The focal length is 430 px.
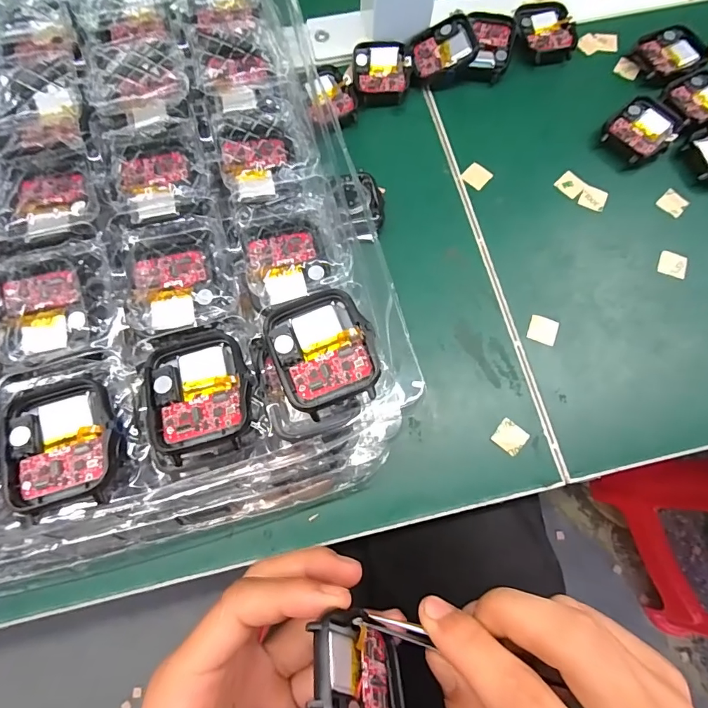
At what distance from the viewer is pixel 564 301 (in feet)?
0.819

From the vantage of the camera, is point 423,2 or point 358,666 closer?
point 358,666

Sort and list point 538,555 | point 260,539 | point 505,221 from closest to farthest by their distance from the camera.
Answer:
point 260,539, point 505,221, point 538,555

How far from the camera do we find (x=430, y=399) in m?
0.234

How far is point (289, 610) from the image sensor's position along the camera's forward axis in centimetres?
16.5

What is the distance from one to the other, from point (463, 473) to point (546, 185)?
18.8 centimetres

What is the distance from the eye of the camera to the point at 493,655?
153 millimetres

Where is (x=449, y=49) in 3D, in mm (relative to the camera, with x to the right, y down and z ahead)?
(63, -202, 287)

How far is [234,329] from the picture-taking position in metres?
0.182

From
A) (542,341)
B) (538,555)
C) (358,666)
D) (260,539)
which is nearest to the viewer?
(358,666)

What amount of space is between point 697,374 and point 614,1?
0.914 feet

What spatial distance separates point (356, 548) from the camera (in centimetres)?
35.1

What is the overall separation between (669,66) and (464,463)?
0.299m

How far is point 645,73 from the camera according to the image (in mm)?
294

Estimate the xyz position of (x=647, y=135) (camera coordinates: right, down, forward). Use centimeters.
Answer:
(18.7, -13.9, 27.6)

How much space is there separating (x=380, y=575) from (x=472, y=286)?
227mm

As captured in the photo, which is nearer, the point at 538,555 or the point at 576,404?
the point at 576,404

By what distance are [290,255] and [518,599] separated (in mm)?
169

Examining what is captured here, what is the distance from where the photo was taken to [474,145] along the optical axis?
282 millimetres

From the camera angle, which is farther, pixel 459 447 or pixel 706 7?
pixel 706 7

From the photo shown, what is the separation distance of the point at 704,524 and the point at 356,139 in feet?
3.675

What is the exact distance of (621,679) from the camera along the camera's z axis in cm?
14.0

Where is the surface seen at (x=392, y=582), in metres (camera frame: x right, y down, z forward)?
(0.029, 0.168, 0.315)
